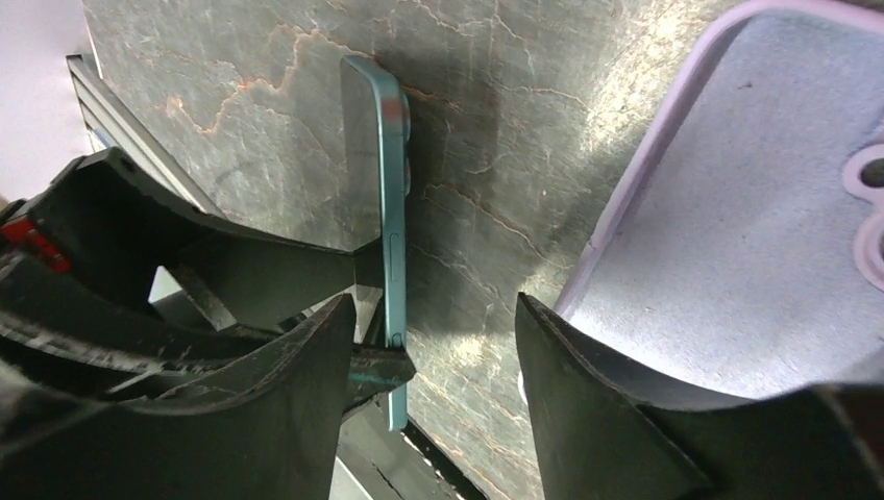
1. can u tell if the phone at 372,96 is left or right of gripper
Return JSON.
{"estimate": "left"}
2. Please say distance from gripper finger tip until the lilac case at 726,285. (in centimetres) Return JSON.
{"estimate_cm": 8.5}
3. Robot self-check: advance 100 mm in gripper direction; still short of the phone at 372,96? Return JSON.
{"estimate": false}
